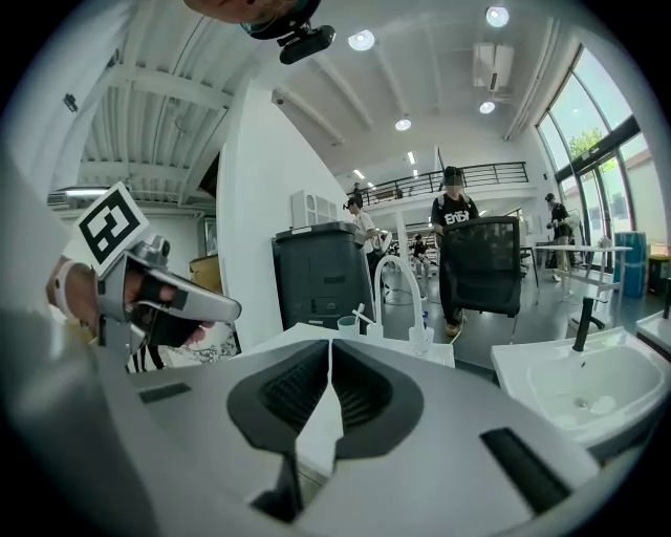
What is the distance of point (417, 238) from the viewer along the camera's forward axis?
3.989 metres

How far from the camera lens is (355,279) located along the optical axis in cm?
91.0

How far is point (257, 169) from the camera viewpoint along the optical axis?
87.8cm

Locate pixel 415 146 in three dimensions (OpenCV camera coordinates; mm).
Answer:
(2806, -4115, 4384)

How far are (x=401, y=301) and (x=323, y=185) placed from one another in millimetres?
2707

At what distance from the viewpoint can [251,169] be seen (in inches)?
33.00

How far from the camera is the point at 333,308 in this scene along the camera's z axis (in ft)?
2.985

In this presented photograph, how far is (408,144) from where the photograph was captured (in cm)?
443.7

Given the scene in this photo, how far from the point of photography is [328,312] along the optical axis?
0.920 m

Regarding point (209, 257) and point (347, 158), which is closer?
point (209, 257)

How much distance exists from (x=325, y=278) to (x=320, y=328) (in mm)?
294

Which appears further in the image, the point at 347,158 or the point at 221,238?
the point at 347,158

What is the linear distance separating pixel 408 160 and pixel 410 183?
0.836 m

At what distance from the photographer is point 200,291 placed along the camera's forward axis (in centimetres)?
12.4

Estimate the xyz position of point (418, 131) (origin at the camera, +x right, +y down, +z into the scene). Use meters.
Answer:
(2.869, -4.553, 4.075)

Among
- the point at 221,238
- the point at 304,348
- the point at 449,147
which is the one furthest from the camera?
the point at 449,147

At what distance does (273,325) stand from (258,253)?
471mm

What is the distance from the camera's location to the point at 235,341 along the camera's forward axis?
3.213 feet

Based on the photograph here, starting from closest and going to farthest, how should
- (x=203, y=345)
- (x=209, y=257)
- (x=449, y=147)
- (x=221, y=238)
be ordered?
1. (x=203, y=345)
2. (x=221, y=238)
3. (x=209, y=257)
4. (x=449, y=147)

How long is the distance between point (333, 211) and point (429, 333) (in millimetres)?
2850

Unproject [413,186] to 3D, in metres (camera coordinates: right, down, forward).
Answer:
(2.860, -2.859, 5.062)

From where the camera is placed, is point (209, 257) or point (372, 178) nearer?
point (209, 257)

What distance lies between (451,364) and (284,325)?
3.257 ft
